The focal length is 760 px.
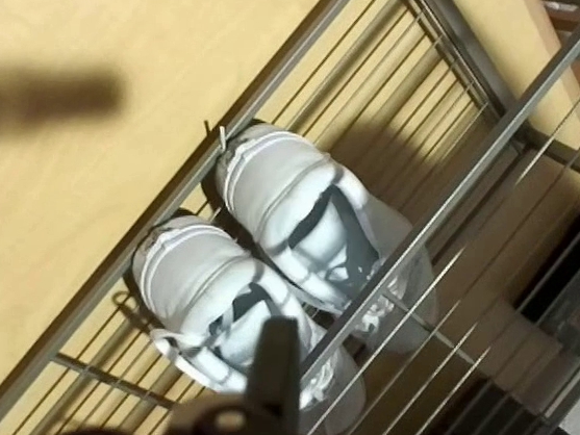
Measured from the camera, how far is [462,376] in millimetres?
936

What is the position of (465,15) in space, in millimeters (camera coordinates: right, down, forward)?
(148, -170, 639)

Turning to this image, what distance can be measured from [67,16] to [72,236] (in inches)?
6.20

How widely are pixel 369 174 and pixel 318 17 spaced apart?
16.6 centimetres

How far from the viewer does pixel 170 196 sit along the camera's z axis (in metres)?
0.586

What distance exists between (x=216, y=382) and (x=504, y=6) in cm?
39.9

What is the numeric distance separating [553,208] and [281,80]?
44.1 cm

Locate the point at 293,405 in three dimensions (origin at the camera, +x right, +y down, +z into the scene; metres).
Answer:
(0.001, 0.033, 0.133)

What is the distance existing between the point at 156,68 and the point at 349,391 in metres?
0.326

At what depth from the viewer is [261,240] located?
1.737 ft

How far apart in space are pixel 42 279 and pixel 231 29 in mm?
227

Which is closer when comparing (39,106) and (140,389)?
(39,106)

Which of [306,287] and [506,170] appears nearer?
[306,287]

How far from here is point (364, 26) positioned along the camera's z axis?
618mm

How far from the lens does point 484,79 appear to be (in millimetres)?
690

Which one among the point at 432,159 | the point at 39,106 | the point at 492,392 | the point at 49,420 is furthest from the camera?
the point at 492,392

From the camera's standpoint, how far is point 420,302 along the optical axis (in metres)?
0.660

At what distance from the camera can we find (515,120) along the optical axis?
17.16 inches

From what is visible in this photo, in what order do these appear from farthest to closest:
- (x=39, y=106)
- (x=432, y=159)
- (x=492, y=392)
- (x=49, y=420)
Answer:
(x=492, y=392), (x=432, y=159), (x=49, y=420), (x=39, y=106)

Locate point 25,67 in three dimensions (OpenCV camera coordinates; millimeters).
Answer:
(-164, -94, 503)

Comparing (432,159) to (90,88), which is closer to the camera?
(90,88)

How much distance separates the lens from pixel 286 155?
54.5 centimetres

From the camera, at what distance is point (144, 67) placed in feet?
1.775
